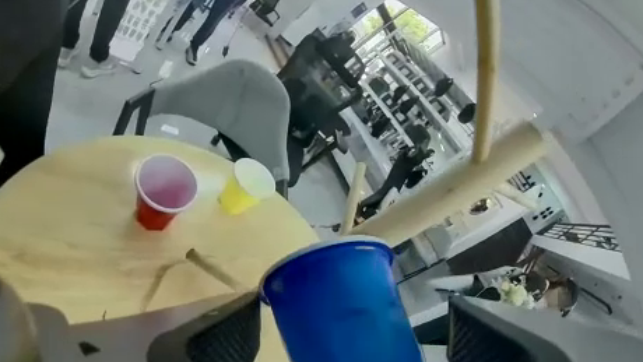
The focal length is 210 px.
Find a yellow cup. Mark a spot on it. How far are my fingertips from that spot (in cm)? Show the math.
Where the fingertips would meet: at (337, 292), depth ≈ 10.7 cm
Yellow cup: at (249, 185), depth ≈ 29.9 cm
Ahead = object depth − fingertip depth = 29.9 − 10.7 = 19.2 cm
Right of the fingertips ≈ -14.4 cm
Down from the fingertips ≈ -6.4 cm
Total distance = √(ahead² + right² + down²) = √(19.2² + (-14.4)² + (-6.4)²) = 24.8 cm
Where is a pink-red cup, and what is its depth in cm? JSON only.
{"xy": [165, 182], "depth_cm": 22.4}
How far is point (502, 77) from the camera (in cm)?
235.8
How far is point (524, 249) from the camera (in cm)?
559.4
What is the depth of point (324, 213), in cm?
218.1
